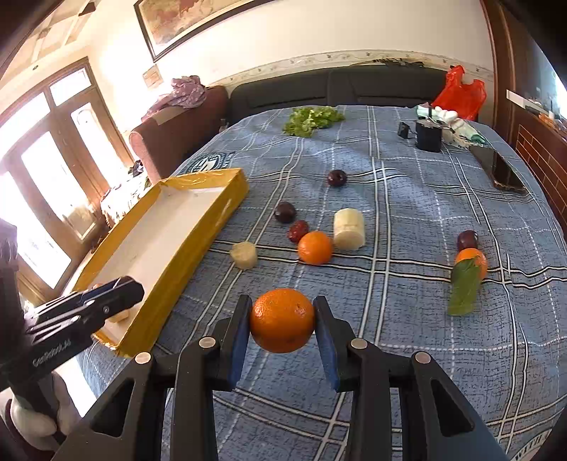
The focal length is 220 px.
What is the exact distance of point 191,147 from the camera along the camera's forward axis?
138.1 cm

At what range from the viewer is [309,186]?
0.991 feet

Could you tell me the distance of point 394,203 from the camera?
250mm

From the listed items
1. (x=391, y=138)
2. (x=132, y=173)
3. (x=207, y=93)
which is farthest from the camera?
(x=132, y=173)

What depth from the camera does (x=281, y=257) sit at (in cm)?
23.8

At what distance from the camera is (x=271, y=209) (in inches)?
11.82

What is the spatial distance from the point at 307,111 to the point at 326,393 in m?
0.607

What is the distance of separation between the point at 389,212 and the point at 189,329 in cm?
26.4

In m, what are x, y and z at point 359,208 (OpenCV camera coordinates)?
(0.098, -0.045, 0.254)

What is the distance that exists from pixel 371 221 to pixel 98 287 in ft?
0.958

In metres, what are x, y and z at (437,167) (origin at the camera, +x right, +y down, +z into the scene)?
(0.255, -0.126, 0.269)

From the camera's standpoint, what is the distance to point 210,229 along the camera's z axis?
27.1 centimetres

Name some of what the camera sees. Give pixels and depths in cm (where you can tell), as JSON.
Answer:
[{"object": "phone", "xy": [500, 170]}, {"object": "blue plaid cloth", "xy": [407, 320], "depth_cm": 15.3}, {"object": "black cup", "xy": [428, 136], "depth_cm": 29.1}, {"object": "brown armchair", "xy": [176, 134], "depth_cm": 123.6}, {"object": "red bag", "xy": [458, 93]}, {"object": "tray", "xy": [198, 233], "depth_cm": 25.2}]

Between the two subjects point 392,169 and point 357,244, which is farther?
point 392,169

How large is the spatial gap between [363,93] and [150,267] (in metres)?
1.472

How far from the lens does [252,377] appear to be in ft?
0.507

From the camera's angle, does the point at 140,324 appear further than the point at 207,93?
No

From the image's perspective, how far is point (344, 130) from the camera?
1.428 feet
